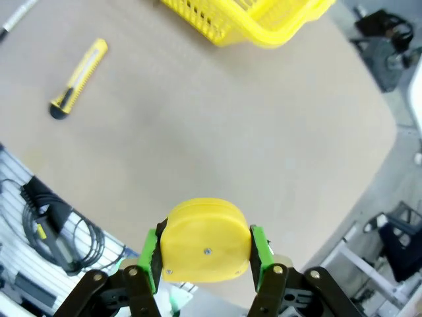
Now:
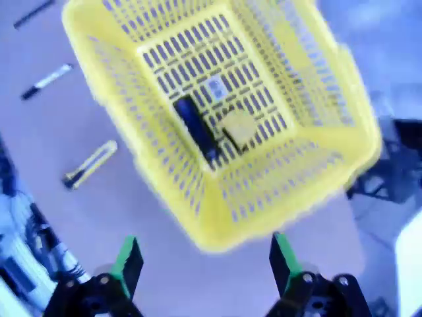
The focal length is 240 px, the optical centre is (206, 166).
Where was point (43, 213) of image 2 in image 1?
[31, 173]
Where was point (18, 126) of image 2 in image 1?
out of view
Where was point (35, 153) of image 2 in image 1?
[11, 101]
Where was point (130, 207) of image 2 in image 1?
[140, 111]
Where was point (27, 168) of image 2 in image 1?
[4, 125]
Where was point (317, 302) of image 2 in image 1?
on the gripper
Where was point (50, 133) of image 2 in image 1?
[25, 68]
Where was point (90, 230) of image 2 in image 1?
[95, 165]
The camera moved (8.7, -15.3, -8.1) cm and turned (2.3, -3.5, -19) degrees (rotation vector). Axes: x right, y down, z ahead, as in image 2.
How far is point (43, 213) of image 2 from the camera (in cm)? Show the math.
Same point in image 1: (31, 173)
Lens distortion: too large to triangulate
Estimated depth ≈ 39.2 cm
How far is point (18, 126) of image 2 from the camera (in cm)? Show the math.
Same point in image 1: out of view, so can't triangulate
Estimated depth ≈ 36.4 cm
